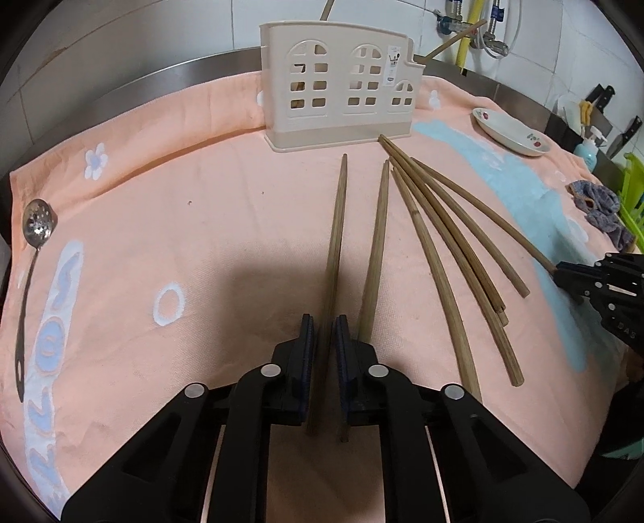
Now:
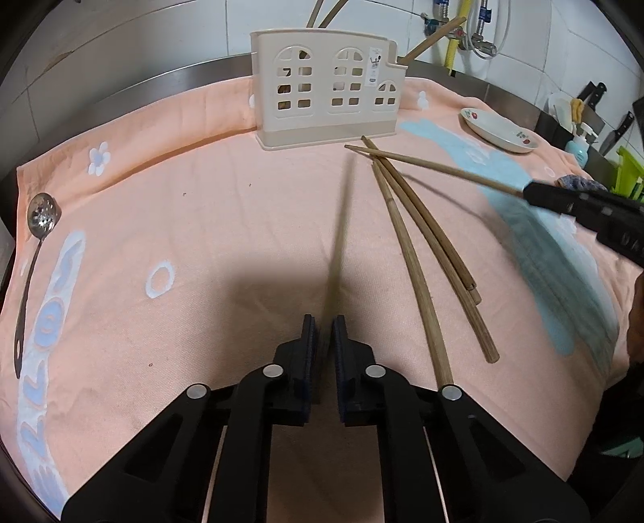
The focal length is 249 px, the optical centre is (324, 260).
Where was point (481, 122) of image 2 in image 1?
[493, 122]
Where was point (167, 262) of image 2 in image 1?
[175, 283]
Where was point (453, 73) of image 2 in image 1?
[464, 71]
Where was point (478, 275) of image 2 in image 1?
[504, 295]
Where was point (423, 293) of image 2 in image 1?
[453, 318]
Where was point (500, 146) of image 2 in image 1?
[512, 148]
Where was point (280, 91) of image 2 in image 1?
[293, 88]
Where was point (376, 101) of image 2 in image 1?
[394, 102]
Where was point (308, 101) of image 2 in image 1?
[323, 100]
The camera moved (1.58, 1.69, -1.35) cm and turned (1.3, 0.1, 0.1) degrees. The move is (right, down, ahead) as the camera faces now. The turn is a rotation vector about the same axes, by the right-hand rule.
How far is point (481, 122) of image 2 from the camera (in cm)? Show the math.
Match in image 1: (493, 122)
Lens distortion: too large to triangulate
Estimated depth ≈ 41.2 cm
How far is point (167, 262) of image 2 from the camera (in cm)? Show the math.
Match in image 1: (175, 283)
Lens distortion: too large to triangulate
Estimated depth ≈ 15.1 cm
